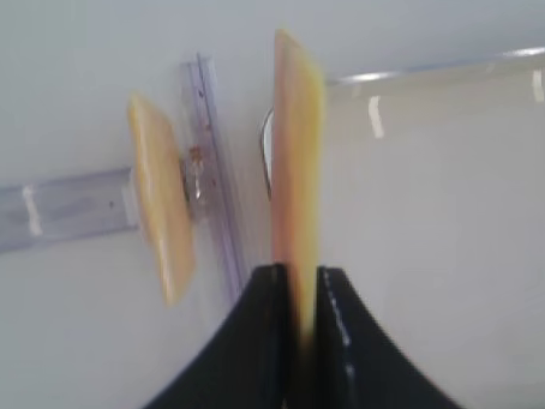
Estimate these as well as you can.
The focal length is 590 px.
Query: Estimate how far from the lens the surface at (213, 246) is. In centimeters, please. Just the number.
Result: 32.3
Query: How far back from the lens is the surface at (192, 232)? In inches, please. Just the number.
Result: 12.6
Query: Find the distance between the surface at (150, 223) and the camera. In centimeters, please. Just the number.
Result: 22.7
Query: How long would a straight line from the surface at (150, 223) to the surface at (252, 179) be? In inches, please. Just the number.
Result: 4.0
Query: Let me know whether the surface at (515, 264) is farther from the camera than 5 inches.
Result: Yes.
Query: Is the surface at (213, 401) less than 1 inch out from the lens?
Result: No.
